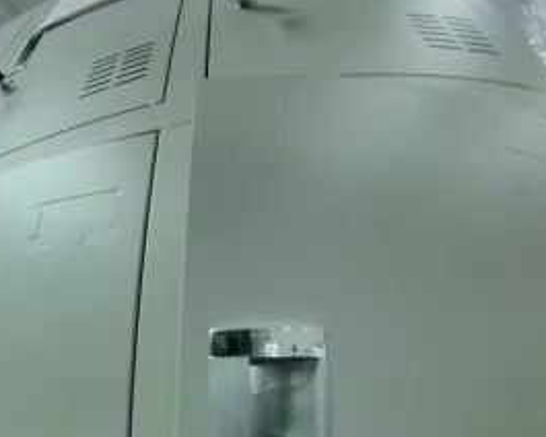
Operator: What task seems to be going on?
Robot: Possibly opening a locker door
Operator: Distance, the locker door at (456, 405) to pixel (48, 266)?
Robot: Estimated: 23.7 cm.
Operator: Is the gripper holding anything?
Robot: No gripper is clearly visible, and nothing can be seen being held.
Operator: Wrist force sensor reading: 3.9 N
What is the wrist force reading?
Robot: The wrist force sensor reads 3.9 N.
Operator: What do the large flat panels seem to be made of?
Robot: They seem to be made of painted metal.
